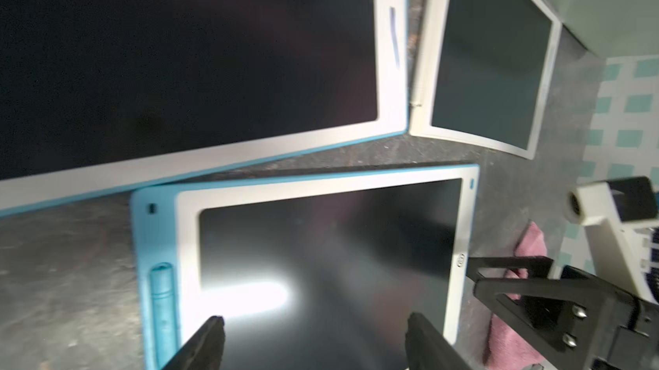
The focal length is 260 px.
The vertical direction in the picture that takes the white tablet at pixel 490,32 to the pink cloth at pixel 511,352 is down.
The gripper backs away from the pink cloth at pixel 511,352 by moving to the left.
For the white tablet to be centred across the width of the image, it must move to the left.
